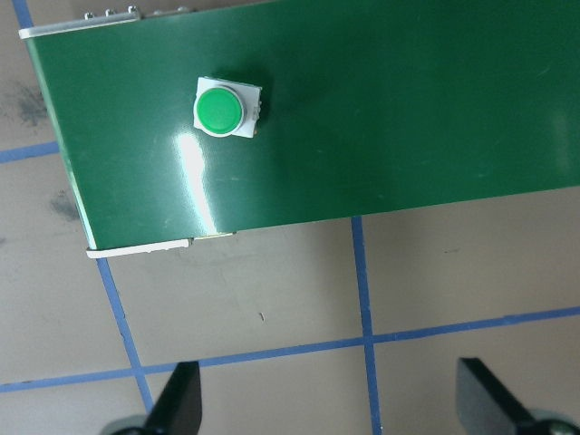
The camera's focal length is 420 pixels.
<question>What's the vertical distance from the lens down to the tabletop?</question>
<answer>The camera is 29.3 centimeters above the tabletop.</answer>
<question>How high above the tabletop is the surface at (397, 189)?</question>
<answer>Relative to the tabletop, the height of the surface at (397, 189) is 0.0 centimeters.</answer>
